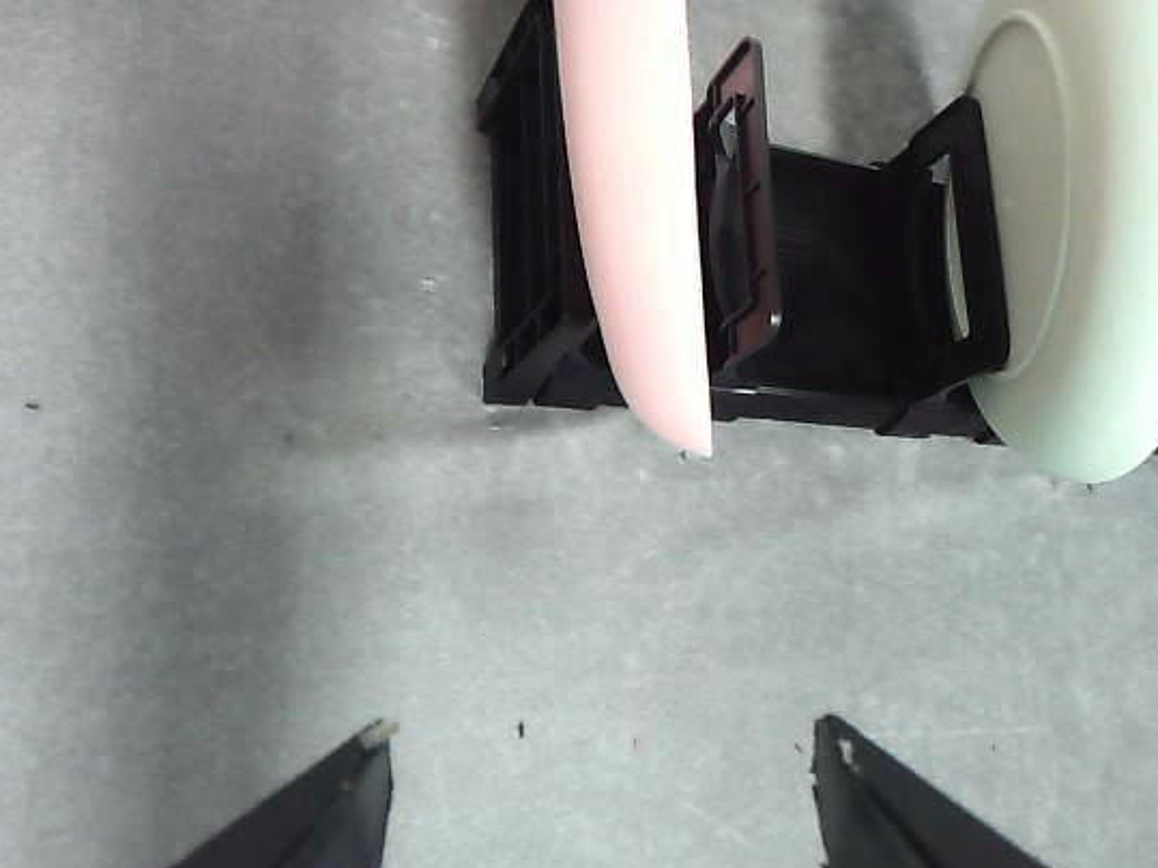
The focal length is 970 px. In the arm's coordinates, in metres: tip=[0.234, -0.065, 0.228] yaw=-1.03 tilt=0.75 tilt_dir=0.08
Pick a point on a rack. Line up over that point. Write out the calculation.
Rack: at (826, 282)
Going straight down, the gripper lands at: (356, 797)
Gap right in the image ≈ 0.176 m
Gap up in the image ≈ 0.207 m
Image right, in the arm's axes = (cos(yaw), sin(yaw)) = (cos(-1.03), sin(-1.03)) = (0.515, -0.857)
Image up, in the arm's axes = (-sin(yaw), cos(yaw)) = (0.857, 0.515)
Move = gap right × image right + gap up × image up = 0.176 × (0.515, -0.857) + 0.207 × (0.857, 0.515) = (0.268, -0.044) m
New position = tip + move = (0.234, -0.065) + (0.268, -0.044) = (0.502, -0.109) m
Length of the move = √(0.268² + (-0.044)²) = 0.272 m
Lined up to begin with (within 0.02 m)? 0.272 ≥ 0.02, so no
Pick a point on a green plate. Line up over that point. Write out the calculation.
Green plate: at (1116, 215)
Going straight down, the gripper lands at: (356, 797)
Gap right in the image ≈ 0.170 m
Gap up in the image ≈ 0.149 m
Image right, in the arm's axes = (cos(yaw), sin(yaw)) = (cos(-1.03), sin(-1.03)) = (0.515, -0.857)
Image up, in the arm's axes = (-sin(yaw), cos(yaw)) = (0.857, 0.515)
Move = gap right × image right + gap up × image up = 0.170 × (0.515, -0.857) + 0.149 × (0.857, 0.515) = (0.215, -0.069) m
New position = tip + move = (0.234, -0.065) + (0.215, -0.069) = (0.449, -0.134) m
Length of the move = √(0.215² + (-0.069)²) = 0.226 m
Lined up to begin with (within 0.02 m)? 0.226 ≥ 0.02, so no
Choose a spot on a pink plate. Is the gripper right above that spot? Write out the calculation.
Pink plate: at (632, 194)
Going straight down, the gripper lands at: (356, 797)
Gap right in the image ≈ 0.029 m
Gap up in the image ≈ 0.125 m
Image right, in the arm's axes = (cos(yaw), sin(yaw)) = (cos(-1.03), sin(-1.03)) = (0.515, -0.857)
Image up, in the arm's axes = (-sin(yaw), cos(yaw)) = (0.857, 0.515)
Move = gap right × image right + gap up × image up = 0.029 × (0.515, -0.857) + 0.125 × (0.857, 0.515) = (0.122, 0.040) m
New position = tip + move = (0.234, -0.065) + (0.122, 0.040) = (0.356, -0.025) m
Length of the move = √(0.122² + 0.040²) = 0.128 m
Lined up (within 0.02 m)? 0.128 ≥ 0.02, so no
